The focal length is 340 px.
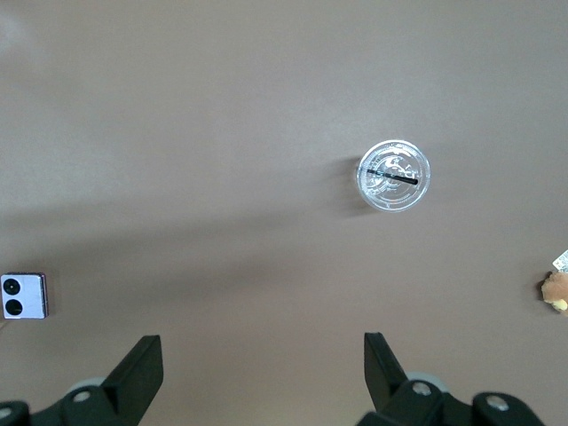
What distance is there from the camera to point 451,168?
0.591 meters

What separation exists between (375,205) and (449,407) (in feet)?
1.240

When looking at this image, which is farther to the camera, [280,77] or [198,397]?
[198,397]

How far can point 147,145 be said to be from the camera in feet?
1.978

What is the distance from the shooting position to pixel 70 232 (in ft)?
2.071

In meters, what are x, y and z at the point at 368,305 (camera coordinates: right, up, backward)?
(0.152, -0.168, -0.632)

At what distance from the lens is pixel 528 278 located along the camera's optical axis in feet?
2.013

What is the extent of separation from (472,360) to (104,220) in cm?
73.4

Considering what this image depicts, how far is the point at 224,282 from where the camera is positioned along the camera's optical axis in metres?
0.635

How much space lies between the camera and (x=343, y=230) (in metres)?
0.614

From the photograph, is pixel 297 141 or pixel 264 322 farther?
pixel 264 322

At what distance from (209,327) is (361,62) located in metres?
0.545

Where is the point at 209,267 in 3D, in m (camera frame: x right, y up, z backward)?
(-0.142, -0.098, -0.632)

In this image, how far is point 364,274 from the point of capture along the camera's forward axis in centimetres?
62.4

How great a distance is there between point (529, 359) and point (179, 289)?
66.7cm

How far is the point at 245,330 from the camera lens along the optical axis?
2.124ft

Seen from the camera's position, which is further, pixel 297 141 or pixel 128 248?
pixel 128 248
